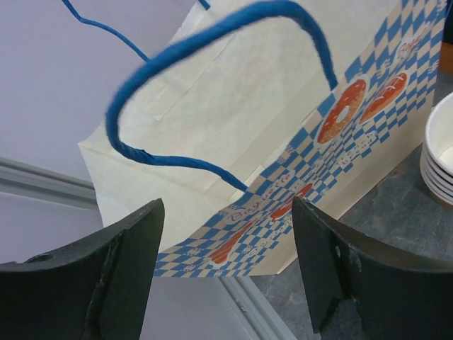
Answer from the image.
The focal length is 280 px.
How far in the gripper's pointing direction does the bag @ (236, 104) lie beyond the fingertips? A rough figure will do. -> 21 cm
